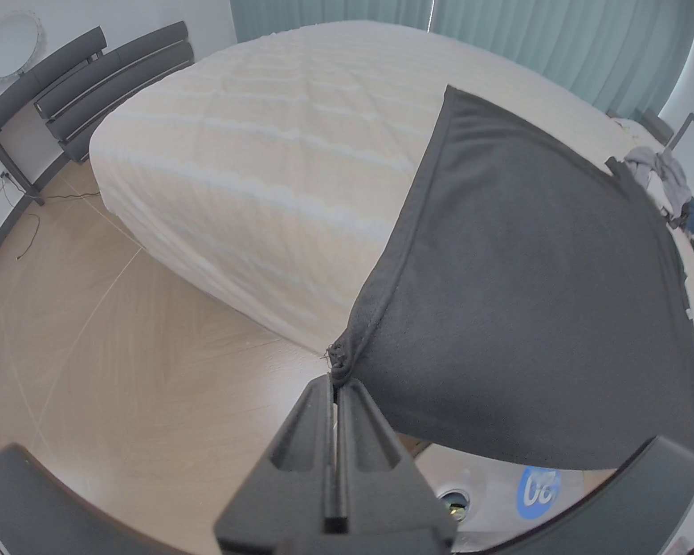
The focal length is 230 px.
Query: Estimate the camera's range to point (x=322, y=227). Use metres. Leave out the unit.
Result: 0.175
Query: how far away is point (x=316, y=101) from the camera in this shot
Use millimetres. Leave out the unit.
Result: 244
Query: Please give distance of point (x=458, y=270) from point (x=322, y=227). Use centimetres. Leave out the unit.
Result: 10.3
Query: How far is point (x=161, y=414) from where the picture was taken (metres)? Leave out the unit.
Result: 0.423
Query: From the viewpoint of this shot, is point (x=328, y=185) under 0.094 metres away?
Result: Nope.
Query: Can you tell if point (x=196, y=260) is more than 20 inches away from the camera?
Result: Nope.
